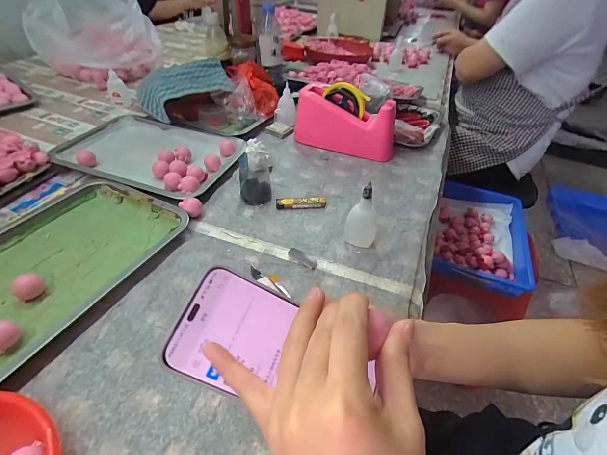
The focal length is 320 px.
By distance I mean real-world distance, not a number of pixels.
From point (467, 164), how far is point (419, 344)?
0.869m

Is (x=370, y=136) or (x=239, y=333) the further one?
(x=370, y=136)

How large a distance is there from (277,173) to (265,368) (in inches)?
16.91

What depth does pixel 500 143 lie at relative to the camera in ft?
3.170

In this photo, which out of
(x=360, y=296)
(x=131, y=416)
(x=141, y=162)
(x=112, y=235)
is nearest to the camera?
(x=360, y=296)

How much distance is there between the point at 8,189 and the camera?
50.5 cm

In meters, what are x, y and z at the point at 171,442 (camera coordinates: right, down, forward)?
(-0.116, 0.189, 0.280)

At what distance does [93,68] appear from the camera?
0.861 m

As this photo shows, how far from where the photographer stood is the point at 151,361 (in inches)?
13.04

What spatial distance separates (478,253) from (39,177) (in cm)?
95.1

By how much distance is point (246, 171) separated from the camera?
1.787 ft

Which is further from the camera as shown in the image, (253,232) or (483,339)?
(253,232)

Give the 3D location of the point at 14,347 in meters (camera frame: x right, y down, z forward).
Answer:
(-0.305, 0.127, 0.338)

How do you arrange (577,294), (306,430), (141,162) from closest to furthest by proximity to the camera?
(306,430) < (141,162) < (577,294)

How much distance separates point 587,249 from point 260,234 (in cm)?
173.4

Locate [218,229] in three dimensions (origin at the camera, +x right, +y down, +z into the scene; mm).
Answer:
(-128, 3, 482)

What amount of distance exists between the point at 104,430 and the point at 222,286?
0.194 metres

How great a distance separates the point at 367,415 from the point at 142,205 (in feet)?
1.574

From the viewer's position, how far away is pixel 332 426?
12.6 centimetres

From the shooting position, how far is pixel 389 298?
1.297ft

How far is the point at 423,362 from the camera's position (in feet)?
0.926

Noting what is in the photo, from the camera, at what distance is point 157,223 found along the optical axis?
487 millimetres

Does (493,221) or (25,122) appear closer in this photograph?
(25,122)
